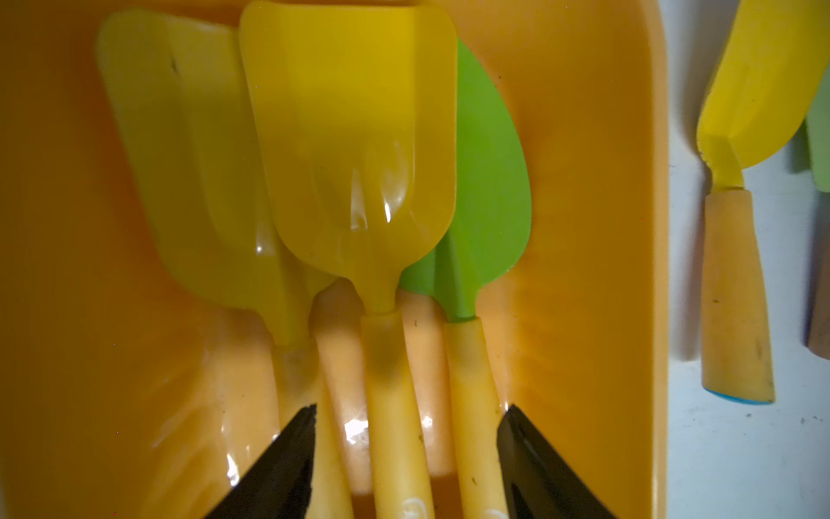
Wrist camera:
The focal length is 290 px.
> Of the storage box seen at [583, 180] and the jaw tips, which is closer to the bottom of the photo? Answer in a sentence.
The jaw tips are nearer the bottom of the photo than the storage box seen at [583, 180].
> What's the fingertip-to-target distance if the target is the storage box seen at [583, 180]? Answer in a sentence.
The distance from the fingertips to the storage box seen at [583, 180] is 9.6 cm.
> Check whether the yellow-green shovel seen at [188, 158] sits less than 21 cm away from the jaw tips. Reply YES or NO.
YES
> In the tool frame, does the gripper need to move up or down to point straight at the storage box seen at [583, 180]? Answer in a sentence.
To aim directly at the storage box seen at [583, 180], the end effector must shift, in its own frame, up.
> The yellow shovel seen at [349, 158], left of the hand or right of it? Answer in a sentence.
Relative to my fingers, the yellow shovel seen at [349, 158] is on my left.
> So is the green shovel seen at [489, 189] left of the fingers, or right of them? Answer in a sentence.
Relative to my fingers, the green shovel seen at [489, 189] is on my right.
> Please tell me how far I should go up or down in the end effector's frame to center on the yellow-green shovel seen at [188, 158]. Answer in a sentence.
The gripper's vertical error to the yellow-green shovel seen at [188, 158], expressed in its own frame, is 7.2 cm up.
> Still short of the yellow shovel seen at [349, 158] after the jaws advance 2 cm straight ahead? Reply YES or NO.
YES
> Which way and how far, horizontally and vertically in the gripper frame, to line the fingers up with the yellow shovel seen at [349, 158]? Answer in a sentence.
The alignment correction needed for the yellow shovel seen at [349, 158] in the gripper's frame is 2.1 cm left and 7.1 cm up.
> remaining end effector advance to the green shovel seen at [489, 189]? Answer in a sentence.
The green shovel seen at [489, 189] lies ahead of the gripper tips, along the gripper axis, by 5.4 cm.
